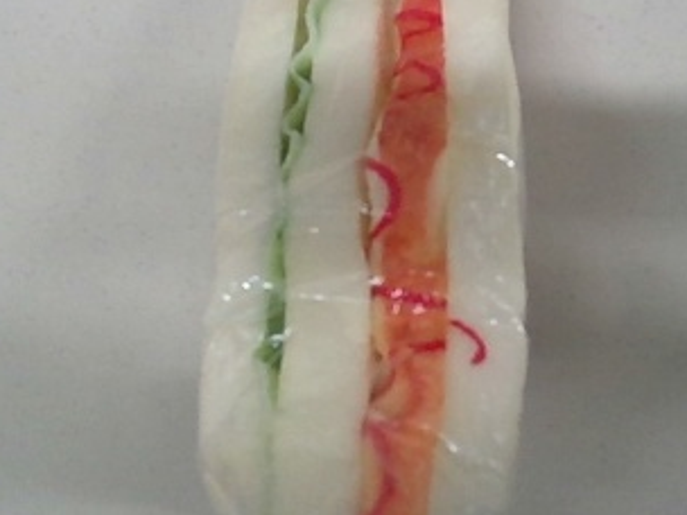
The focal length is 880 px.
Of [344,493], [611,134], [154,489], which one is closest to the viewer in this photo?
[344,493]

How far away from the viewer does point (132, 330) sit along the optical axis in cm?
23.7

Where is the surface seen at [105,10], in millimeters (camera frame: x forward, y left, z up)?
(210, 56, 59)

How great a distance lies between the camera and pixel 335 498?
0.385ft

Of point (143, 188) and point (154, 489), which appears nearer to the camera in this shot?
point (143, 188)

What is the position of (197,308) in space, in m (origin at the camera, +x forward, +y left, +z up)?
(0.233, 0.037, -0.013)

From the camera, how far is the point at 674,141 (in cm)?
20.4

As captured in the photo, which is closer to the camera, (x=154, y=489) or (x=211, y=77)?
(x=211, y=77)

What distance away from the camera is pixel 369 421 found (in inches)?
4.68

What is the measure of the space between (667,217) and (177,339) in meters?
0.130

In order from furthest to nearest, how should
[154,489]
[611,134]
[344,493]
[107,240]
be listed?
[154,489] → [107,240] → [611,134] → [344,493]

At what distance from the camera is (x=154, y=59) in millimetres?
212

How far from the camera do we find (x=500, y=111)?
0.135 meters

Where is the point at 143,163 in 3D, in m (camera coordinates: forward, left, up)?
(0.221, 0.049, 0.023)

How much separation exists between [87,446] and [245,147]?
140 mm

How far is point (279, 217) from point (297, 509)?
1.64 inches

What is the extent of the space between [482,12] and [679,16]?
0.072m

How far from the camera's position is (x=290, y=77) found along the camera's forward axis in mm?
145

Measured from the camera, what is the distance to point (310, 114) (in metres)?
0.140

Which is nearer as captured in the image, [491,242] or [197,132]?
[491,242]

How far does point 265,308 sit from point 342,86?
39 millimetres

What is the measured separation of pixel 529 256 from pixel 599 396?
0.044 metres

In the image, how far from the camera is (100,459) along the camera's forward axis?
251 mm
